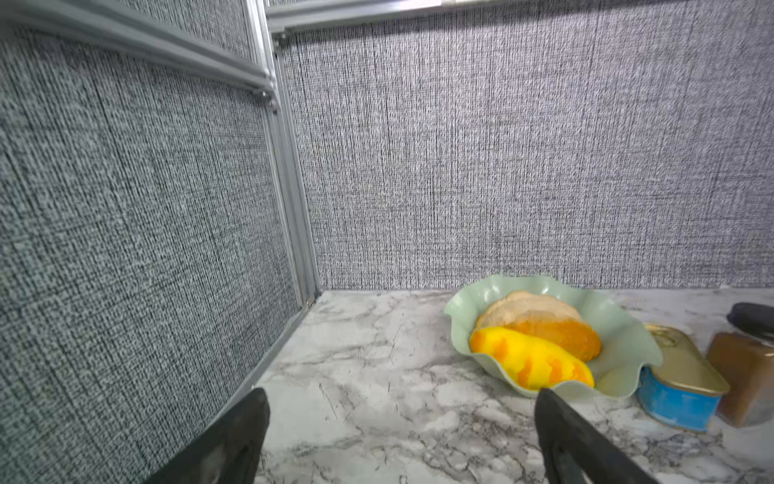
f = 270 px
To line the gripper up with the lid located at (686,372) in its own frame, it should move 28.6 cm to the right and 13.3 cm down.
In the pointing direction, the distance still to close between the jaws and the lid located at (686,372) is 12.1 cm.
